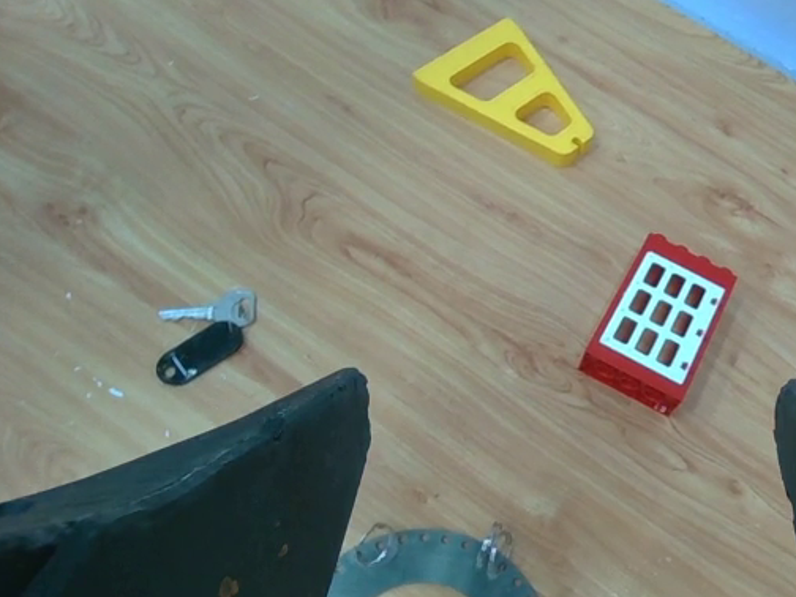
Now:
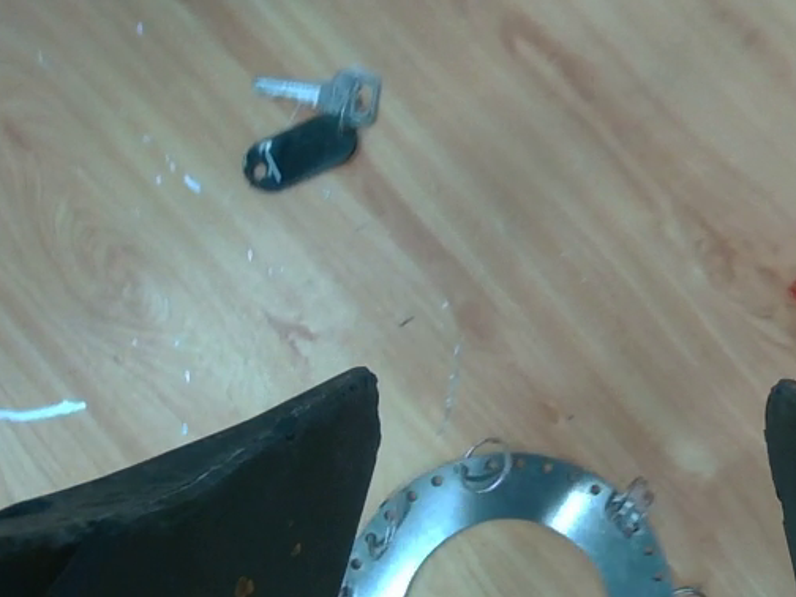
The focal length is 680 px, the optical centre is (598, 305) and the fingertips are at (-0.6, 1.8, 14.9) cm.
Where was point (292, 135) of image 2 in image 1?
[193, 340]
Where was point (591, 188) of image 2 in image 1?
[420, 333]
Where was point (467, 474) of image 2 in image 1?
[362, 558]
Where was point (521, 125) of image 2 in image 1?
[363, 302]
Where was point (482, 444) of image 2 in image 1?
[371, 531]
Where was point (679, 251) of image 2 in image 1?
[493, 361]
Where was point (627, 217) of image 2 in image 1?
[450, 346]
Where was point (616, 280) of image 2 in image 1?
[451, 390]
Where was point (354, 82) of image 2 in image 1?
[236, 298]
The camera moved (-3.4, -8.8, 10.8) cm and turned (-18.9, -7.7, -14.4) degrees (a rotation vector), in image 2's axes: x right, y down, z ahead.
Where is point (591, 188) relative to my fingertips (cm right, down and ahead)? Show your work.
Same point in image 1: (420, 333)
Lens distortion: small
With the camera's turn undone = (420, 333) rotated by (18.9, 7.7, 14.4) degrees = (536, 72)
Parallax in y = 72 - 188 = -116 px
Pixels from centre = 72 - 305 = -233 px
Depth = (focal length · move down - pixels from centre · move ahead) / parallax = (680 · (-8.8) - (-233) · 10.8) / (-116) = (-5984 - (-2516.4)) / (-116) = -3467.6 / (-116) = 29.9 cm
Right of the camera = (x - centre x) · depth / focal length = (591 - 598) · 29.9 / 680 = -0.3 cm
Down from the camera = (y - centre y) · depth / focal length = (188 - 305) · 29.9 / 680 = -5.1 cm
Offset = (right, down, depth) - fingertips = (-0.3, -5.1, 29.9) - (-0.6, 1.8, 14.9) = (0.3, -6.9, 15.0) cm
Between the fingers? no
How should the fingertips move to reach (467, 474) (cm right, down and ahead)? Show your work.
Same point in image 1: (362, 558)
Lens distortion: small
With the camera's turn undone = (362, 558) rotated by (18.9, 7.7, 14.4) degrees = (446, 271)
Parallax in y = 271 - 474 = -203 px
Pixels from centre = 271 - 305 = -34 px
Depth = (focal length · move down - pixels from centre · move ahead) / parallax = (680 · (-8.8) - (-34) · 10.8) / (-203) = (-5984 - (-367.2)) / (-203) = -5616.8 / (-203) = 27.7 cm
Right of the camera = (x - centre x) · depth / focal length = (467 - 598) · 27.7 / 680 = -5.3 cm
Down from the camera = (y - centre y) · depth / focal length = (474 - 305) · 27.7 / 680 = 6.9 cm
Offset = (right, down, depth) - fingertips = (-5.3, 6.9, 27.7) - (-0.6, 1.8, 14.9) = (-4.7, 5.1, 12.8) cm
Between the fingers? no
